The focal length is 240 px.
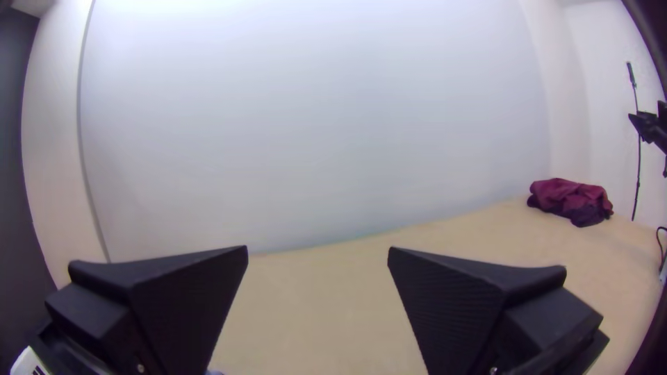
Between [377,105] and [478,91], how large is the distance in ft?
1.154

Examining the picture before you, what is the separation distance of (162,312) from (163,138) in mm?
600

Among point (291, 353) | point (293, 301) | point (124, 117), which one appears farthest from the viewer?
point (124, 117)

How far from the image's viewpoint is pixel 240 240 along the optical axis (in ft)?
1.934

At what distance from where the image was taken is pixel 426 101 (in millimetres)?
564

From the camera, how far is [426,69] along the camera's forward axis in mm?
524

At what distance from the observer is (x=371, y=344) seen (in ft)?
0.856

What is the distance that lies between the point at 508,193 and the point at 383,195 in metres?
0.571

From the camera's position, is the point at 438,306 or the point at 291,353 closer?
the point at 438,306

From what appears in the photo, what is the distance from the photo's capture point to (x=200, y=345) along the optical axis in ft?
0.203

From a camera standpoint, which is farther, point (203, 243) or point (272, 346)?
point (203, 243)

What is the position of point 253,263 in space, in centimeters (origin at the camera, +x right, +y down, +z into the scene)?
(-15.0, 17.0, 53.8)

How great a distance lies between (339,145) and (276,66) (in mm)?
244

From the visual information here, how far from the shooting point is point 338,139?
0.573 meters

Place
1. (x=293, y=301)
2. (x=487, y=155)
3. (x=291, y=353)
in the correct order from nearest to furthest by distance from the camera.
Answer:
(x=291, y=353)
(x=293, y=301)
(x=487, y=155)

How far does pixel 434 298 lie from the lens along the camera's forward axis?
0.068m

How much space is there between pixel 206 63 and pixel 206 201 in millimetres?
340

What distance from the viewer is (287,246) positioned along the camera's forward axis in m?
0.612

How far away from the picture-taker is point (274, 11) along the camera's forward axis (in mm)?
438

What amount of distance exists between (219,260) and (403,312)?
32.0 cm

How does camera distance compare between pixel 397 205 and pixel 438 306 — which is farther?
pixel 397 205

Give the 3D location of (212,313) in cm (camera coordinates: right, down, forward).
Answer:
(-3.7, 4.4, 7.2)

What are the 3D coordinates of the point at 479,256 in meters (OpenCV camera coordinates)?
(0.329, 0.130, 0.390)
